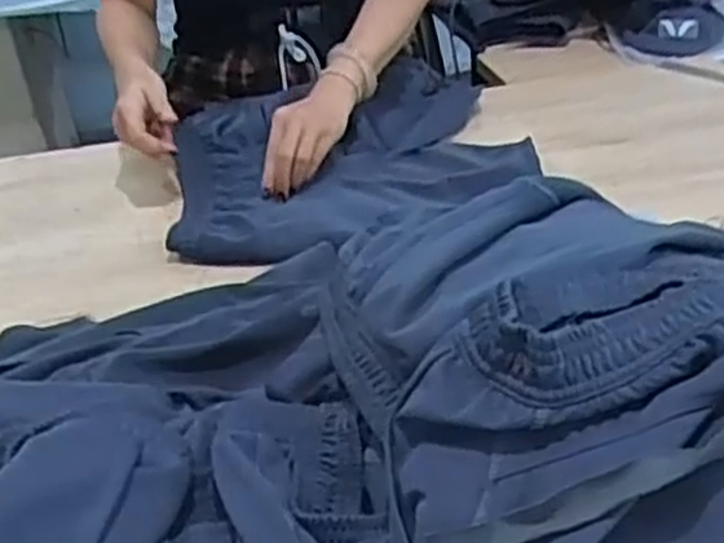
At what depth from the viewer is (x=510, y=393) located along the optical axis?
47.2 cm

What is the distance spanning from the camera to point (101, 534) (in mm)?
474

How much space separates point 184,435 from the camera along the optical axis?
1.993 feet

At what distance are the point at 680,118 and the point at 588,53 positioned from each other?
0.317 m

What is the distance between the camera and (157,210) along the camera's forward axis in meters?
0.999

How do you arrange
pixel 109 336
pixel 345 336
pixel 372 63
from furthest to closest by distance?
pixel 372 63 → pixel 109 336 → pixel 345 336

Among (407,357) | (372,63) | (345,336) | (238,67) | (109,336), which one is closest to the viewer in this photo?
(407,357)

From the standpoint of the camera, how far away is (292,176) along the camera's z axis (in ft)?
3.240

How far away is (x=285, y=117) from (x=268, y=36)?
0.244 m

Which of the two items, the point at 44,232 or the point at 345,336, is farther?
the point at 44,232

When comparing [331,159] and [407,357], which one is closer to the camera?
[407,357]

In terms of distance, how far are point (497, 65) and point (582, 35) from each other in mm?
133

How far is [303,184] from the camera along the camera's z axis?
3.276 feet

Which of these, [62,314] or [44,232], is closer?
[62,314]

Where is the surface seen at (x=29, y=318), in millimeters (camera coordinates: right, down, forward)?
(-304, 43, 861)

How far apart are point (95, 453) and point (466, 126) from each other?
0.710 metres

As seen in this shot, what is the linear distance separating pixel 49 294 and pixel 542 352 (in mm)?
572

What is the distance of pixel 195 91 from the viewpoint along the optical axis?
125.6 centimetres

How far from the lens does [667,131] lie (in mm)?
1059

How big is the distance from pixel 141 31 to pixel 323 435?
732 mm

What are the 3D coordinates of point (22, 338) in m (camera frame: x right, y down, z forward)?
(-0.295, 0.058, 0.820)

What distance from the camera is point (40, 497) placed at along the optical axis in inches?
18.50

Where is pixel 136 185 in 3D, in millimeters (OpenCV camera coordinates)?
(-251, -96, 1053)
